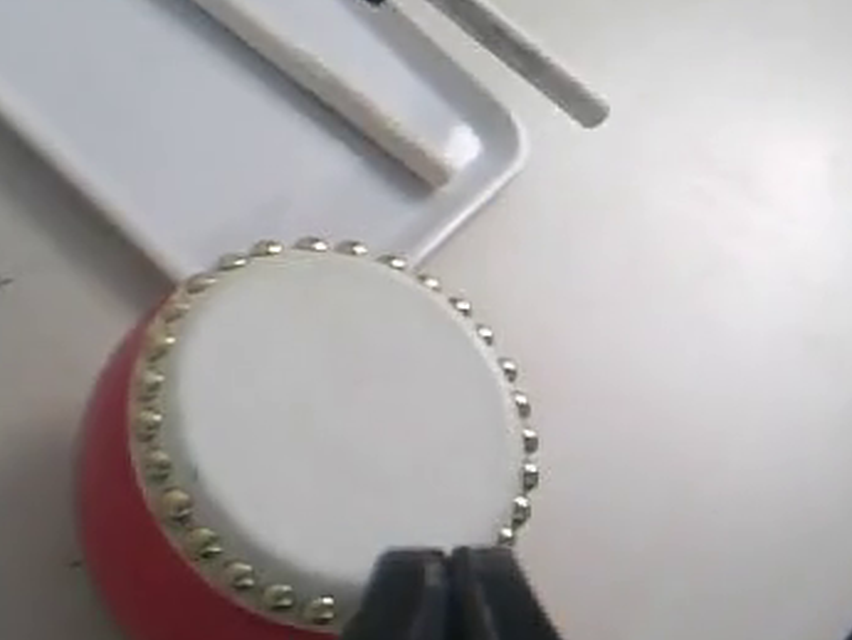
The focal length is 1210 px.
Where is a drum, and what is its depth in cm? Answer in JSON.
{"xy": [312, 416], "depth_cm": 33.7}
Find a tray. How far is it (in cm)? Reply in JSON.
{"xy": [169, 122], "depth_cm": 49.8}
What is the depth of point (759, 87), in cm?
66.8
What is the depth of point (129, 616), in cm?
35.6
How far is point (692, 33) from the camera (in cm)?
66.7
